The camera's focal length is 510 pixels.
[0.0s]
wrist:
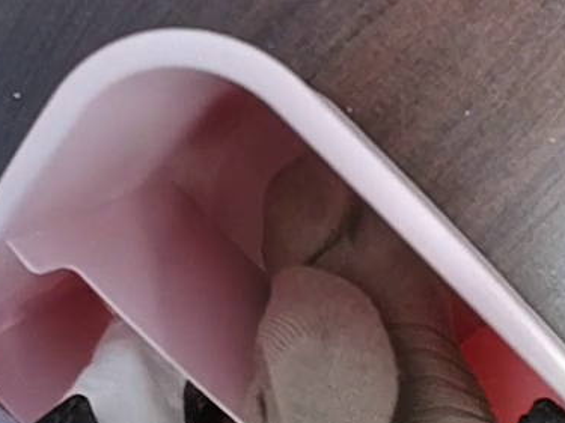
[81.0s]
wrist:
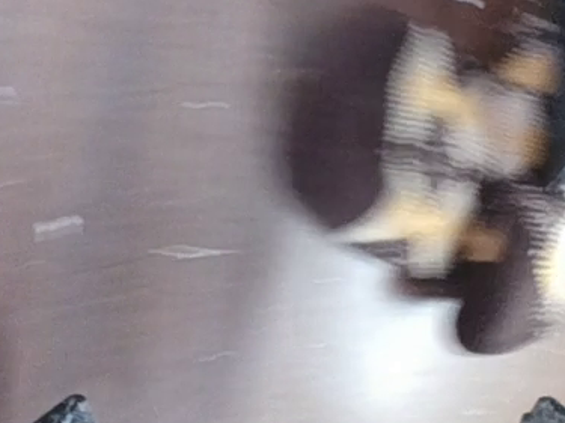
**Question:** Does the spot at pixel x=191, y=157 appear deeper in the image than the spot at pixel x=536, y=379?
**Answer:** no

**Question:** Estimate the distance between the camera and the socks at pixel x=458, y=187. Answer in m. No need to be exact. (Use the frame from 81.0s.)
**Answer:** I'd estimate 0.16 meters.

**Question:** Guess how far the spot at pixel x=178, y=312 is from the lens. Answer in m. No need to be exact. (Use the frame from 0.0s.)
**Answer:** Estimated at 0.12 meters.

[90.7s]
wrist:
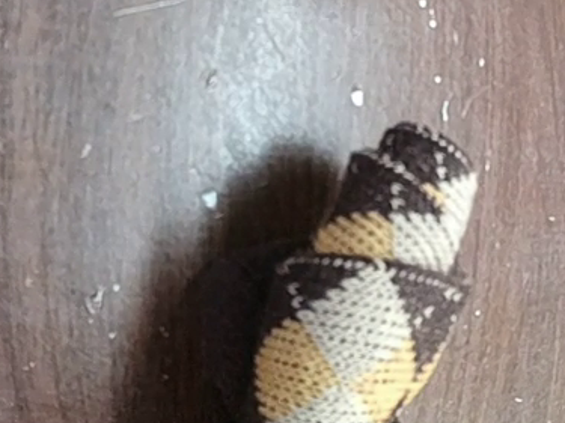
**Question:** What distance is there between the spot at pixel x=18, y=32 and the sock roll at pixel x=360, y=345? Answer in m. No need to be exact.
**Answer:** Estimated: 0.07 meters.

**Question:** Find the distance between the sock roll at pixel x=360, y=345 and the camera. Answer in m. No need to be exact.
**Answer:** Approximately 0.07 meters.

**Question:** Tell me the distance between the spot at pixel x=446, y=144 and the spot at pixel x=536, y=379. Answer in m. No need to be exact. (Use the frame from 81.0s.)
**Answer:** Approximately 0.11 meters.

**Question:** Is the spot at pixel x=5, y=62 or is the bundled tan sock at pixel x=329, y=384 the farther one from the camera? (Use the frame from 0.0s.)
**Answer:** The spot at pixel x=5, y=62, by depth.

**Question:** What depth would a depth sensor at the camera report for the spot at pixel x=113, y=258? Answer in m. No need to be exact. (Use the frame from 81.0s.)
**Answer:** 0.16 meters or so.

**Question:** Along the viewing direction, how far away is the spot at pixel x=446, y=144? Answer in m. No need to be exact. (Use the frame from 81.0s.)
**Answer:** I'd say 0.16 meters.

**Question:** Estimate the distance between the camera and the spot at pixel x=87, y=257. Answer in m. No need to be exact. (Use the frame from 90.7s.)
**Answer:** 0.08 meters, roughly.

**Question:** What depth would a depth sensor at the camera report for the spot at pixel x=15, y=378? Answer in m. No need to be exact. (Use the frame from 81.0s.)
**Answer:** The spot at pixel x=15, y=378 sits about 0.15 meters away.

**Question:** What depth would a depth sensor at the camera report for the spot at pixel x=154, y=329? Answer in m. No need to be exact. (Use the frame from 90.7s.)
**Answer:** About 0.09 meters.

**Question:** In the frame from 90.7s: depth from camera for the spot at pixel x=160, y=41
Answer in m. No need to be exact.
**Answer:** Depth: 0.09 meters.

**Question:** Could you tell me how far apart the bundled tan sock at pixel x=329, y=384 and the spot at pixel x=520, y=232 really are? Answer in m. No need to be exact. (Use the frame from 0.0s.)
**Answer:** That's roughly 0.10 meters.

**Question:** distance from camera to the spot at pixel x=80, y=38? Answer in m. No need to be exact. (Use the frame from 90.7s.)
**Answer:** Its depth is about 0.08 meters.

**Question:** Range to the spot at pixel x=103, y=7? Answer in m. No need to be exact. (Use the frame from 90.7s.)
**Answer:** The depth is 0.08 meters.

